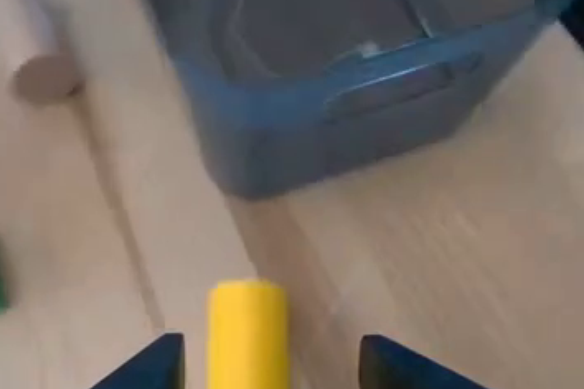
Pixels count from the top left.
How far forward, along the gripper's axis, is the yellow cylinder at [244, 370] from the tips of the jaws in centimeters?
approximately 6.3 cm
How far is the yellow cylinder at [244, 370] laterally from where the fingertips are in centimeters?
0.3 cm to the left
As the gripper's camera sees it, which way, up or down, to aim at the yellow cylinder at [244, 370]?
down
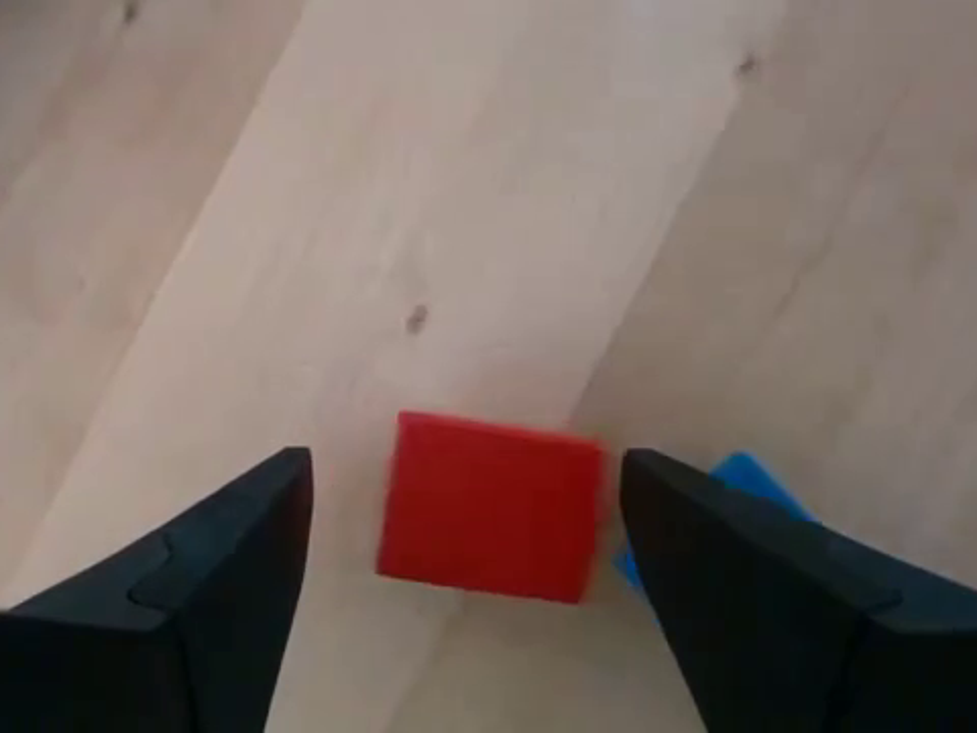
How far is the red cube at [491, 505] laterally from where the fingertips are in centimeters?
0.5 cm to the right
